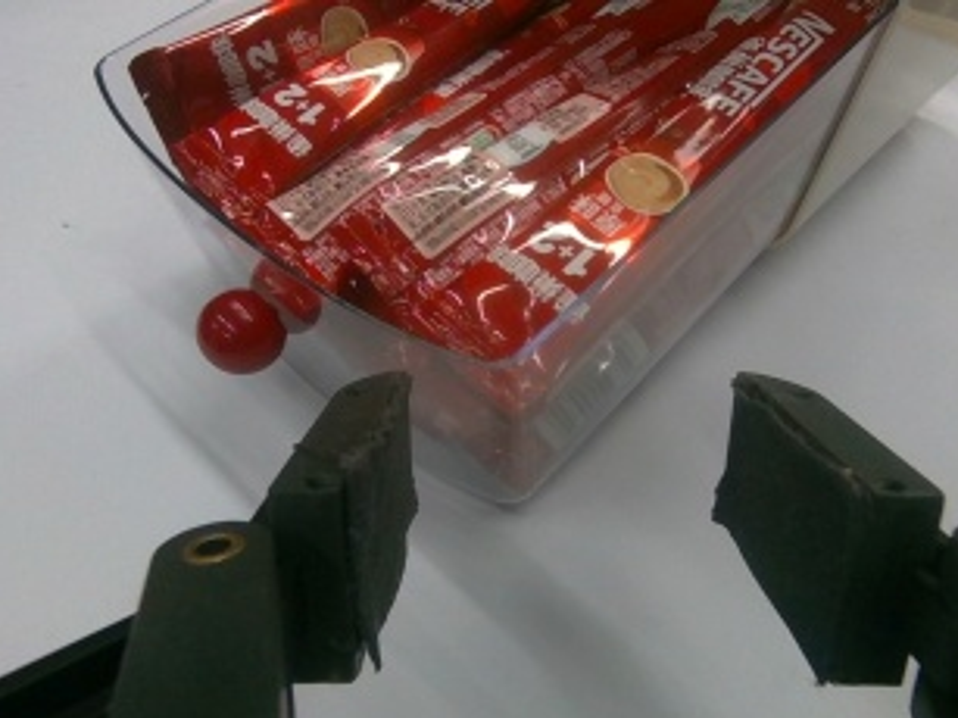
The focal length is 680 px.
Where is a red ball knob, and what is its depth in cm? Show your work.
Location: (238, 326)
Endpoints: (209, 302), (269, 361)
Apparent size = sqrt((269 - 209)^2 + (361 - 302)^2) = 84 px
Actual size ≈ 1.6 cm
Depth = focal length * actual size / apparent size = 680 * 1.6 / 84 = 13.0 cm
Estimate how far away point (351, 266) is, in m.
0.129
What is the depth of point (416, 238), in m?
0.128
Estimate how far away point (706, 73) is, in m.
0.143
